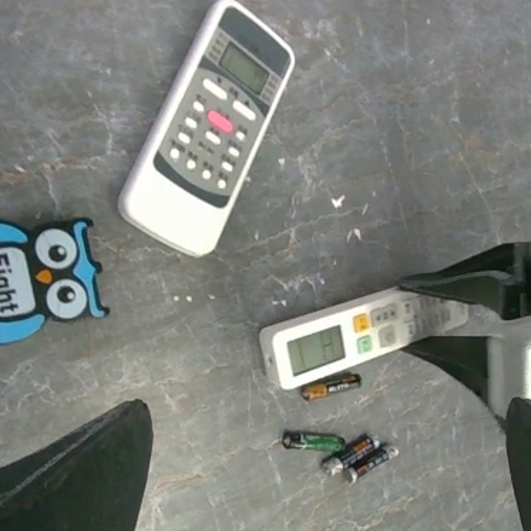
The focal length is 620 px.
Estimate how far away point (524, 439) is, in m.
0.133
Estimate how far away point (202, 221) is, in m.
0.322
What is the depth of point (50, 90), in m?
0.288
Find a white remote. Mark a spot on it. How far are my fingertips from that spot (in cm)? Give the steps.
Where the fingertips would meet: at (326, 412), depth ≈ 14.9 cm
White remote: at (209, 130), depth ≈ 32.0 cm
Forward = object depth − fingertip depth = 32.0 − 14.9 = 17.1 cm
Right of the fingertips ≈ -6.3 cm
Down from the fingertips ≈ -12.5 cm
Straight-line distance = √(forward² + right² + down²) = √(17.1² + (-6.3)² + (-12.5)²) = 22.1 cm
